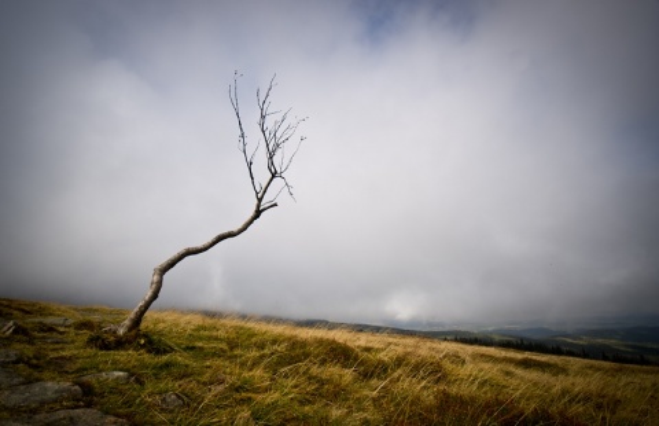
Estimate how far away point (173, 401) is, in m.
3.98
